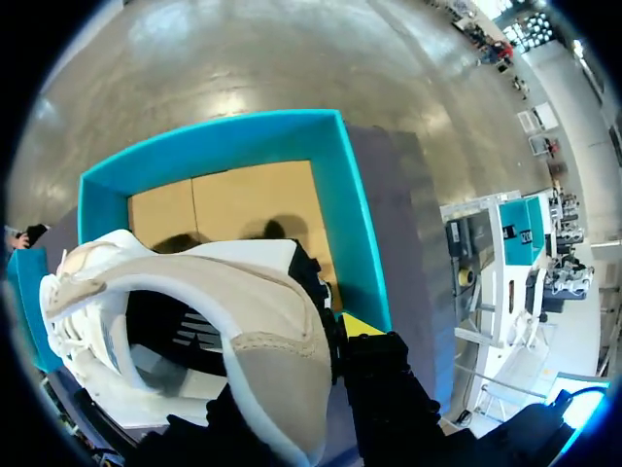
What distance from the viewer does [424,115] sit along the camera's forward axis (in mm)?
1581

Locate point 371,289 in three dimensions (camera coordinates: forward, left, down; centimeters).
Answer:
(24.4, -5.8, 6.2)

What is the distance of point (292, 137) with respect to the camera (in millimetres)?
257

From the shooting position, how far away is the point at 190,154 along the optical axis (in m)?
0.209

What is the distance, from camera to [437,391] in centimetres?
44.6

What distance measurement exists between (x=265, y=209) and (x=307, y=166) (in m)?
0.106

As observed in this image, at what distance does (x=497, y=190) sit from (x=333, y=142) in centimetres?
294.7

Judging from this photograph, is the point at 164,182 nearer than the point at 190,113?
Yes

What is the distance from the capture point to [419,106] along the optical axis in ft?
5.163

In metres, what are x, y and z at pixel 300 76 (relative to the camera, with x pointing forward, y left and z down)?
(1.203, 0.185, -1.254)

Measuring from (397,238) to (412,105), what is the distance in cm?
186.0

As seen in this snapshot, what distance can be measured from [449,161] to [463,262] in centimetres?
117.3

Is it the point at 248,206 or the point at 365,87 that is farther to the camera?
the point at 365,87

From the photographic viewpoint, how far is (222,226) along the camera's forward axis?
29.4cm

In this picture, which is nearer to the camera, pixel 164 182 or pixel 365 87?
pixel 164 182

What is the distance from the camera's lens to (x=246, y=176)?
0.309 meters

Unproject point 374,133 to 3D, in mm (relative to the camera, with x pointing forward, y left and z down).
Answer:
(403, -111, -234)

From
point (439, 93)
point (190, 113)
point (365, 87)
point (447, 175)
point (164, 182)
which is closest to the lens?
point (164, 182)

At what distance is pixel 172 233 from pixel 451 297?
0.639 metres

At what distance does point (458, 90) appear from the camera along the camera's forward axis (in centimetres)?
191.8

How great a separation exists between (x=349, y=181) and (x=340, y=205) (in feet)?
0.149

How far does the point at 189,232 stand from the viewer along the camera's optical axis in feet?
0.901

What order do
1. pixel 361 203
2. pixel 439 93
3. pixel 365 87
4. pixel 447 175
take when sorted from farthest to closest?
pixel 439 93
pixel 447 175
pixel 365 87
pixel 361 203
